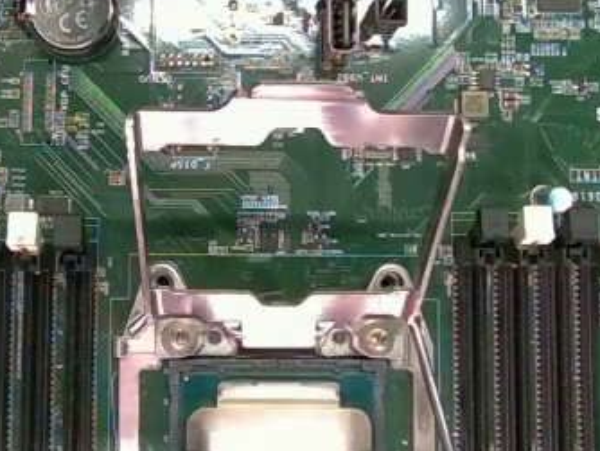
the cpu cover at 290,105 vs the point at 27,414 nearer	the cpu cover at 290,105
the green motherboard at 523,99 observed depth	0.182 m
3D dist the cpu cover at 290,105 to the green motherboard at 523,99	0.081 m
distance camera to the point at 509,88	0.182 m
